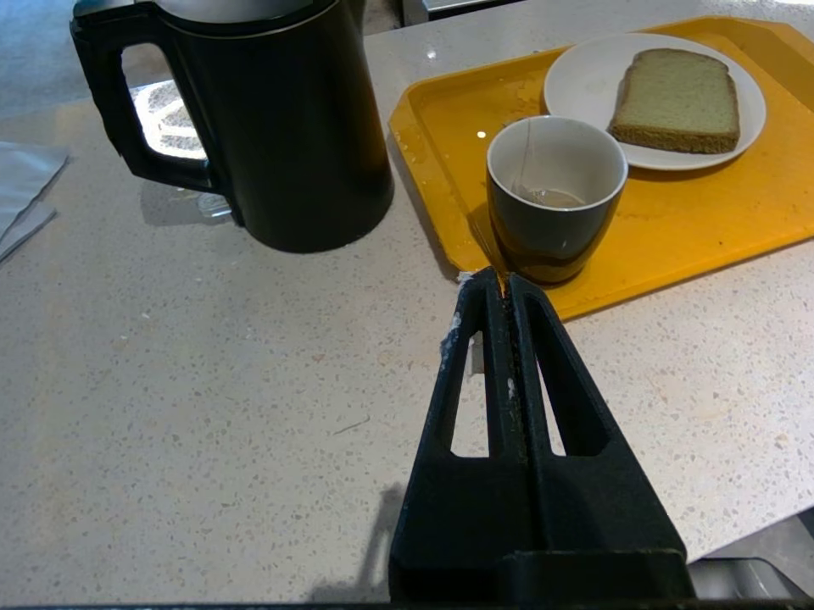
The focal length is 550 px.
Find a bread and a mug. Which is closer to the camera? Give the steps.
Bread: pixel (677, 115), depth ~ 49.0 cm
Mug: pixel (557, 163), depth ~ 39.9 cm
Compare the depths: 39.9 < 49.0
Closer to the camera: mug
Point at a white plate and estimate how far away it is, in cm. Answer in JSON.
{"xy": [588, 70], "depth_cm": 54.5}
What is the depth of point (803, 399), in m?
0.37
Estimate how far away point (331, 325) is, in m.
0.40
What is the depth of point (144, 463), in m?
0.35
